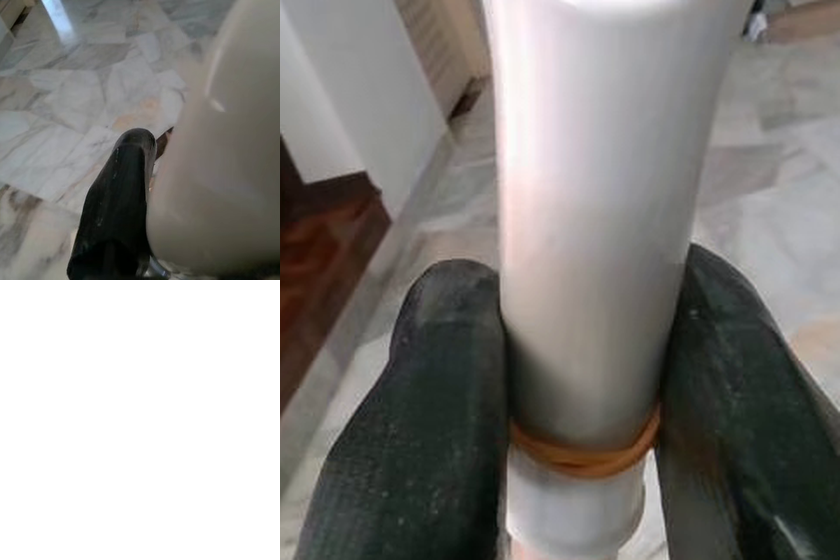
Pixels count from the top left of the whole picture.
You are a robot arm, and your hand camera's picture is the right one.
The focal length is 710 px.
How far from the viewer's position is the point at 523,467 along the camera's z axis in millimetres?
94

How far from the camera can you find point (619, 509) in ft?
0.33

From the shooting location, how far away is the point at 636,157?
6.5cm

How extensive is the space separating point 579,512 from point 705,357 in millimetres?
34

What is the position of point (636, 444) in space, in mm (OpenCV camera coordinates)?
(10, 21, 92)

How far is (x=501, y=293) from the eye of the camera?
0.08m

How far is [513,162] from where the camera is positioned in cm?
6.9

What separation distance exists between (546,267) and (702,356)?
0.02 meters

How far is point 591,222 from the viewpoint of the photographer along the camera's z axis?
69 millimetres

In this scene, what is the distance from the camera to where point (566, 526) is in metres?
0.10

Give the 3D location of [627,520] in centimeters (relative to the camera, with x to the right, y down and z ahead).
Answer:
(1.0, 3.6, 10.6)

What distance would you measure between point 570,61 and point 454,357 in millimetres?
31

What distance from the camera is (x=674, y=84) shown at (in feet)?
0.20

